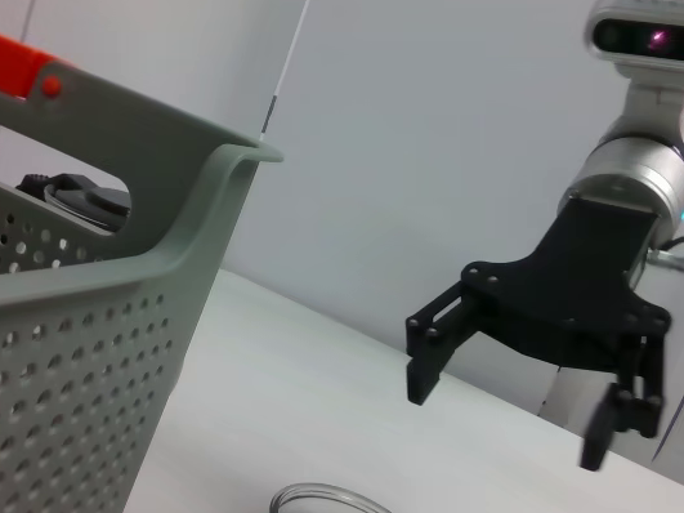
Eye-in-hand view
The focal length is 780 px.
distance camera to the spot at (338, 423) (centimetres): 57.1
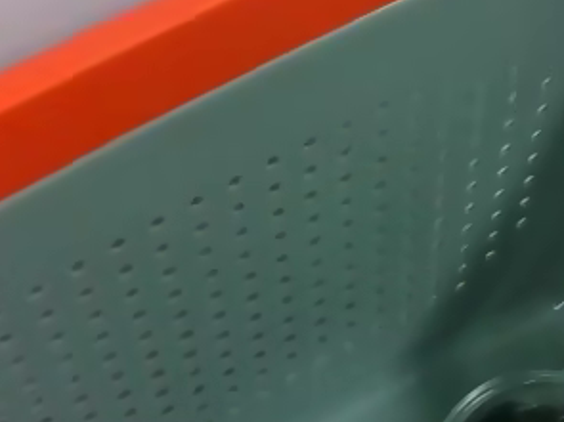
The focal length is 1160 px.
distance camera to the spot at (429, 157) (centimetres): 30.4
